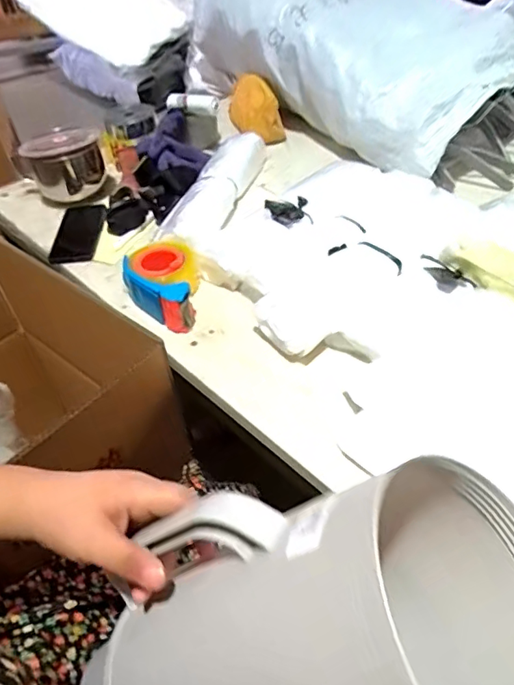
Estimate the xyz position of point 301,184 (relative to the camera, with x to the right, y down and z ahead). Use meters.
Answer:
(0.078, -0.273, 0.887)

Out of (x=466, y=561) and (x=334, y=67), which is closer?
(x=466, y=561)

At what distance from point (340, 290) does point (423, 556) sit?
41.8 centimetres

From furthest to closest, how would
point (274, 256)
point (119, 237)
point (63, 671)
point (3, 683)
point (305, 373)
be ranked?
1. point (119, 237)
2. point (274, 256)
3. point (305, 373)
4. point (63, 671)
5. point (3, 683)

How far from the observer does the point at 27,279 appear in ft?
2.988

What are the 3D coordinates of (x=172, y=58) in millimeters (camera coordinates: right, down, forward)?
(-377, -1270, 2288)

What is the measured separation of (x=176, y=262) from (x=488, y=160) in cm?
62.1

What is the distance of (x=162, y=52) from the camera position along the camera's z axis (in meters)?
2.237

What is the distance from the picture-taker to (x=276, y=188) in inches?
40.29

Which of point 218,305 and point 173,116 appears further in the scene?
point 173,116

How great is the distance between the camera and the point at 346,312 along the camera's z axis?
2.234 feet

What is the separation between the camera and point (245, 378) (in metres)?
0.680

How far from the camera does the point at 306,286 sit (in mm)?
708

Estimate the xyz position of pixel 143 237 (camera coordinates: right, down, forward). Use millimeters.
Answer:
(-197, -182, 886)

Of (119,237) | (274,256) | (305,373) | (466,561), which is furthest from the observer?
(119,237)

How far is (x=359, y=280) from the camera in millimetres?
711

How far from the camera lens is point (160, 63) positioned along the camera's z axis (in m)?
2.299

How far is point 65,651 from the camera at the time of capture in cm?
44.6

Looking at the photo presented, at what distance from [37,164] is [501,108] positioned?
0.869 m

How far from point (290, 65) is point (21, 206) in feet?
1.964

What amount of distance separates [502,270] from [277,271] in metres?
0.298

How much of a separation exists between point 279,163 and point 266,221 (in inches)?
11.98

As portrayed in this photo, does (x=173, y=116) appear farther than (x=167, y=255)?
Yes
